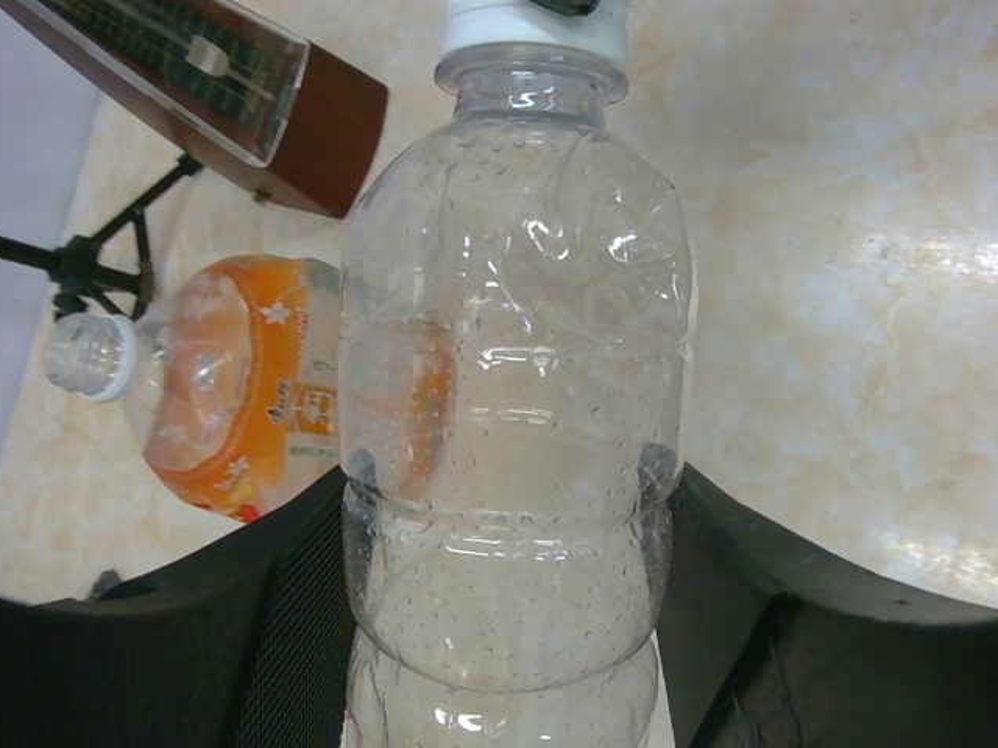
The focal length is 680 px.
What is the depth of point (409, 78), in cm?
43.4
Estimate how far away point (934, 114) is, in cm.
29.4
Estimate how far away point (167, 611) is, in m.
0.060
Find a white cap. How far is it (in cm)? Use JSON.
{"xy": [562, 30], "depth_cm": 9.9}
